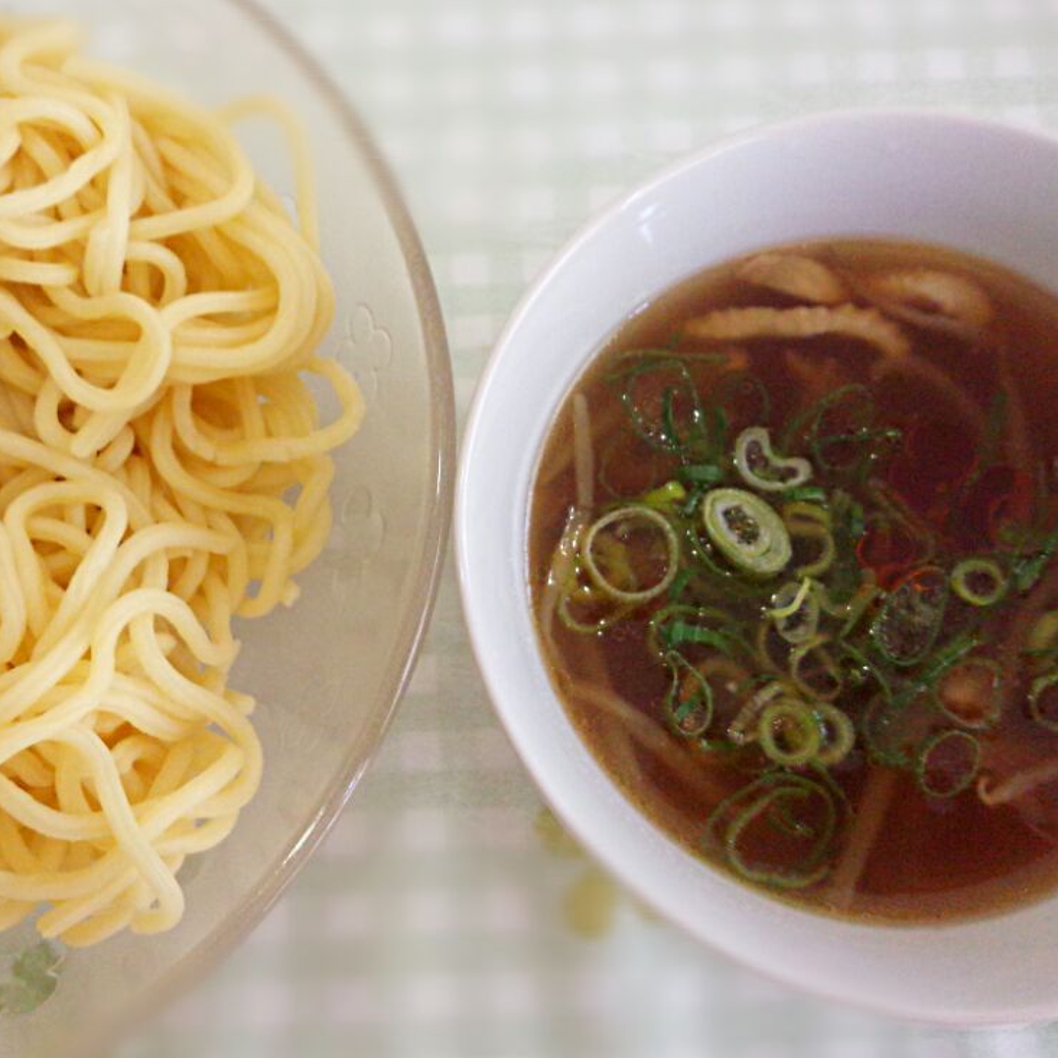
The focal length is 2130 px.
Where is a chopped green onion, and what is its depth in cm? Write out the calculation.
Position in the image: (784, 820)
Edges: (706, 839), (837, 817)
Apparent span = √((837 − 706)² + (839 − 817)²) = 133 px
True span ≈ 1.9 cm
Distance from the camera = focal length × true span / apparent span = 2130 × 1.9 / 133 = 30.4 cm
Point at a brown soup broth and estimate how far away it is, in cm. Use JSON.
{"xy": [923, 513], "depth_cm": 31.5}
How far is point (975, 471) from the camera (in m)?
0.316
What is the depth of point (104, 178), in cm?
32.4
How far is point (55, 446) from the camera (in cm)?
31.9
